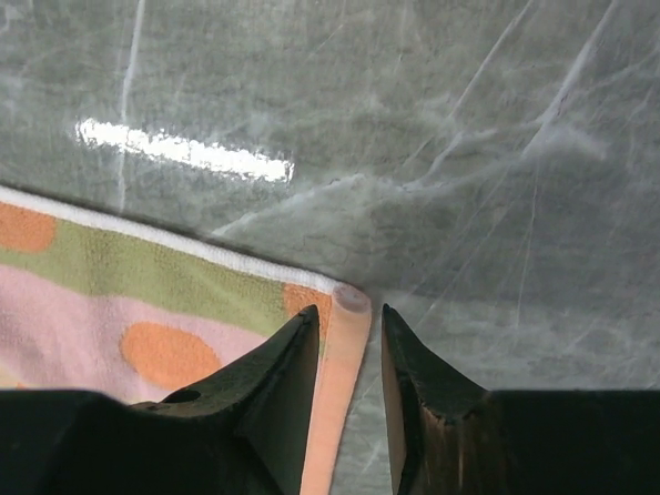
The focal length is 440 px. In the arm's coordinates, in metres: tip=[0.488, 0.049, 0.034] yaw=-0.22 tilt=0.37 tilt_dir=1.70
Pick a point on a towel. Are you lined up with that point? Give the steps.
Towel: at (119, 307)
Going straight down, the gripper lands at: (355, 290)
Offset right in the picture ~ -0.103 m
Offset up in the picture ~ -0.017 m
Picture right, in the arm's axes = (cos(yaw), sin(yaw)) = (cos(-0.22), sin(-0.22)) = (0.976, -0.218)
Picture up, in the arm's axes = (-sin(yaw), cos(yaw)) = (0.218, 0.976)
Move = offset right * picture right + offset up * picture up = -0.103 * (0.976, -0.218) + (-0.017) * (0.218, 0.976) = (-0.104, 0.006) m
Target = tip + move = (0.488, 0.049) + (-0.104, 0.006) = (0.384, 0.055) m
Length of the move = sqrt((-0.104)**2 + 0.006**2) = 0.104 m
Lined up (within 0.02 m)? 0.104 >= 0.02, so no
